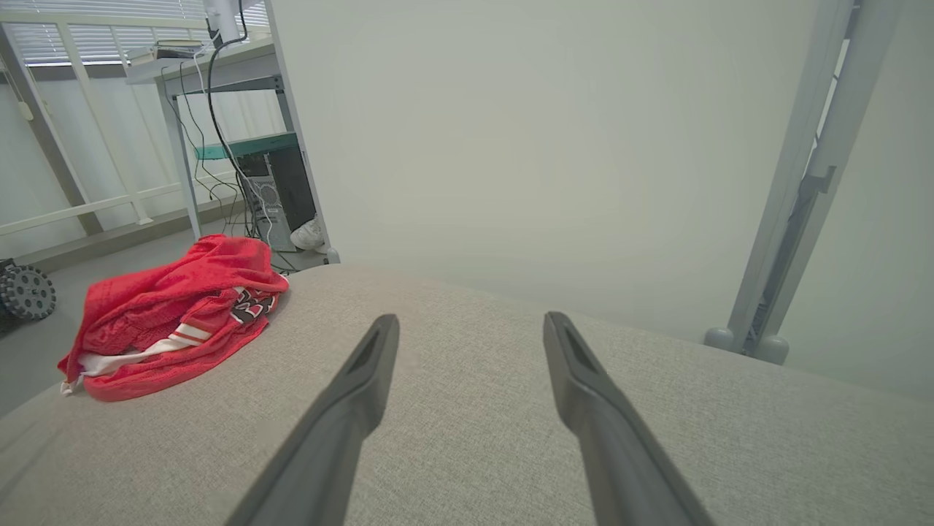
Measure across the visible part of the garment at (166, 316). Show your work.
Actual size ≈ 12.1 cm
Edge pixels: (146, 270), (192, 377)
Size in pixels = √((192 − 146)² + (377 − 270)²) = 116 px
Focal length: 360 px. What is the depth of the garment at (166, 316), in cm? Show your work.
Depth = focal length × actual size / size in pixels = 360 × 12.1 / 116 = 37.6 cm
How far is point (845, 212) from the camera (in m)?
0.45
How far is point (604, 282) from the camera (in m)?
0.67
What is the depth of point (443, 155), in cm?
72.8
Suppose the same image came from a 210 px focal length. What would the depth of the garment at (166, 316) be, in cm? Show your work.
Depth = focal length × actual size / size in pixels = 210 × 12.1 / 116 = 21.9 cm
